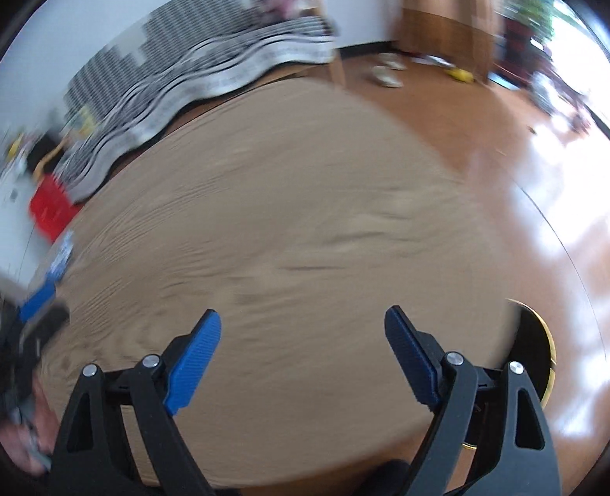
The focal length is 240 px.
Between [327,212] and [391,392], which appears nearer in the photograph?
[391,392]

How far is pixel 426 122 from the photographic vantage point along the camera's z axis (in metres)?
0.86

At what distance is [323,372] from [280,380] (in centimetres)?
3.0

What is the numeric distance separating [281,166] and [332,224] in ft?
0.31

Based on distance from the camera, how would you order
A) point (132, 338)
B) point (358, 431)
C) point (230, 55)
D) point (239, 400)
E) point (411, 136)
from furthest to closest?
point (230, 55), point (411, 136), point (132, 338), point (239, 400), point (358, 431)

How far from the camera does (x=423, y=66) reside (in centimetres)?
116.8

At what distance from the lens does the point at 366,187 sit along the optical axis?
202 mm

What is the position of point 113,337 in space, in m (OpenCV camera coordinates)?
(-0.215, 0.100, 0.191)

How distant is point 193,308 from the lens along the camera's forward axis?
18.5 cm

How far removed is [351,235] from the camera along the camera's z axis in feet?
0.60

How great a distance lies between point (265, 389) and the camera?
142 mm

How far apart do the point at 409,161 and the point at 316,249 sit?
4.98 inches

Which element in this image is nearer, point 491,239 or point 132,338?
point 491,239

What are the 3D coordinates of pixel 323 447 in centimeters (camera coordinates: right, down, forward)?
(1.2, 12.8, 11.4)

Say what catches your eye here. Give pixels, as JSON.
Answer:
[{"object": "glossy wood floor", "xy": [497, 131]}]

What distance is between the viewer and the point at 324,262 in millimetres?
178

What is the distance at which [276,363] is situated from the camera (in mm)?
150

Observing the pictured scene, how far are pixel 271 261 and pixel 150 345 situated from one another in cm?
14.3
